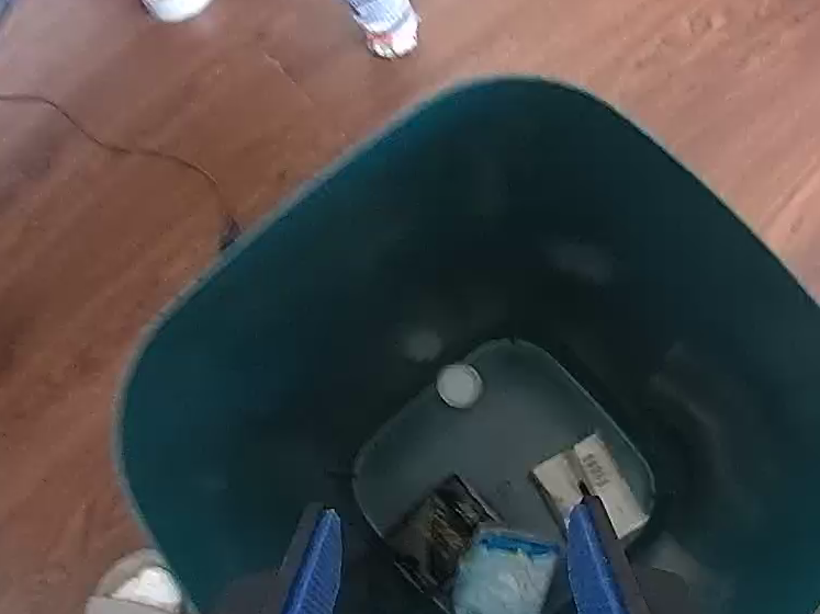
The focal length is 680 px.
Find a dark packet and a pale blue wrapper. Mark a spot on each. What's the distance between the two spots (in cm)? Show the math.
Dark packet: at (445, 529), depth ≈ 43.9 cm
Pale blue wrapper: at (507, 580), depth ≈ 42.2 cm
Gap in the image plane ≈ 5.2 cm
Depth gap = 43.9 - 42.2 = 1.7 cm
Total distance = sqrt(gap in the image plane^2 + depth gap^2) = sqrt(5.2^2 + 1.7^2) = 5.5 cm
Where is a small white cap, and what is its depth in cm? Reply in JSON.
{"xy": [458, 386], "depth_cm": 47.5}
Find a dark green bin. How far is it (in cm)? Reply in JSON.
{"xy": [774, 370], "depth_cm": 24.2}
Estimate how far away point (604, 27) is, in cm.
56.7
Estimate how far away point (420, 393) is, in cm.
47.8
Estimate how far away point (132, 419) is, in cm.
21.3
